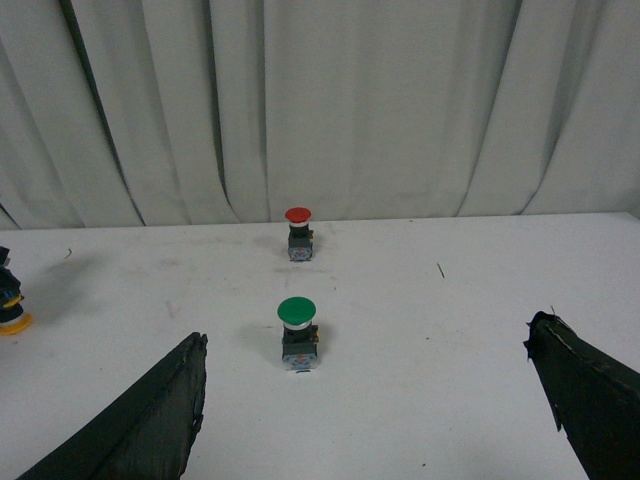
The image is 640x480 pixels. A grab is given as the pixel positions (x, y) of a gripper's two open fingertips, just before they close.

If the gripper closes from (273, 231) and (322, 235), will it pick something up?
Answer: Yes

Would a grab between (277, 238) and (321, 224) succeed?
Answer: Yes

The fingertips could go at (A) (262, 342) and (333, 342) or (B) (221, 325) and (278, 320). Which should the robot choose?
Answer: A

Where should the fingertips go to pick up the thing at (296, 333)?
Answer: [[269, 334], [326, 328]]

